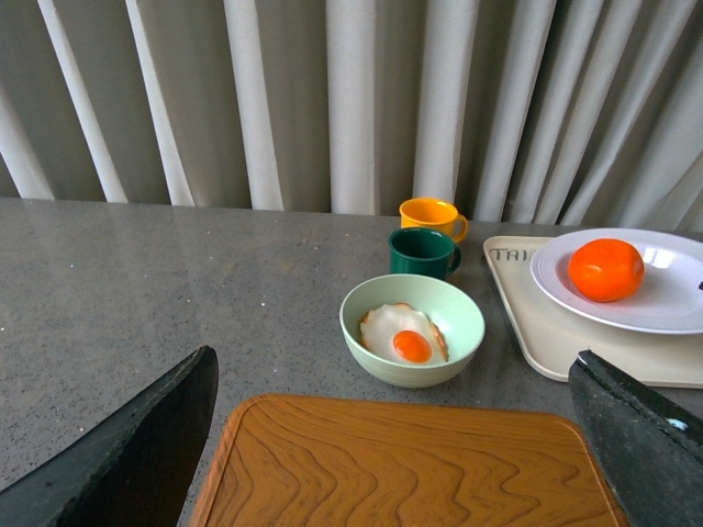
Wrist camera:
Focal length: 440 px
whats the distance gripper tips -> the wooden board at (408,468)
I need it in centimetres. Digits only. 24.9
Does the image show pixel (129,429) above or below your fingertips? below
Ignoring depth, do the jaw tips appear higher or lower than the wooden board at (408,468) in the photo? higher
